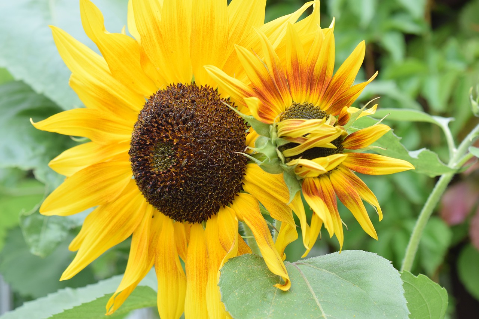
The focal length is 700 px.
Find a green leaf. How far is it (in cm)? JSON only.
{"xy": [314, 288], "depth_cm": 33.7}
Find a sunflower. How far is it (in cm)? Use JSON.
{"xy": [311, 124], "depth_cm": 31.3}
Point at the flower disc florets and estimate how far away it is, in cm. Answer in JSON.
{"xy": [188, 152], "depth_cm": 37.0}
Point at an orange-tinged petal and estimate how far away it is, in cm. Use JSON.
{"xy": [138, 257], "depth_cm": 38.9}
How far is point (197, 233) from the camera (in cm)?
38.7
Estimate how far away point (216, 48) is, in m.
0.378
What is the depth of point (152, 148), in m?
0.382
